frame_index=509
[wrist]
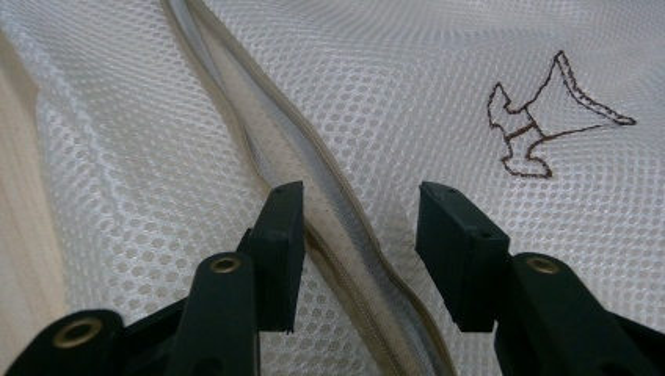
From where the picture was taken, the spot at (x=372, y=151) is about 11.2 cm away.
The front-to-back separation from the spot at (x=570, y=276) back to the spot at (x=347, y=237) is 4.3 cm.
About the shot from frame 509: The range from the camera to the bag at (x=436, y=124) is 12.7 cm.
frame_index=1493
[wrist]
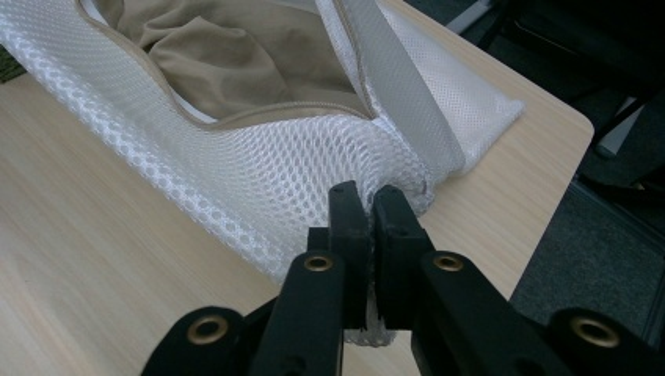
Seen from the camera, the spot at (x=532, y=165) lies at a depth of 39.0 cm.
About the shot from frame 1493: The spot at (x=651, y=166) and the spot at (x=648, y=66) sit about 61.0 cm from each other.
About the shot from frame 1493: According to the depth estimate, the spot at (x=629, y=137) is 129.1 cm from the camera.
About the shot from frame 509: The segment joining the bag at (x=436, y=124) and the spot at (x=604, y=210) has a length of 7.9 cm.
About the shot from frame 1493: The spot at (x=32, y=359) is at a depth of 24.7 cm.
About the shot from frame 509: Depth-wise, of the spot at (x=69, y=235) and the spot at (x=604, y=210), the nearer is the spot at (x=69, y=235).
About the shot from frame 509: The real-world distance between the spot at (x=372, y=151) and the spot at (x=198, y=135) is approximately 6.4 cm.
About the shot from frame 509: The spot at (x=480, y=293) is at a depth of 7.3 cm.
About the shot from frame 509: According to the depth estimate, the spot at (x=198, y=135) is 12.5 cm from the camera.
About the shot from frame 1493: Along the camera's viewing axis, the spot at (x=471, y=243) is 33.6 cm out.
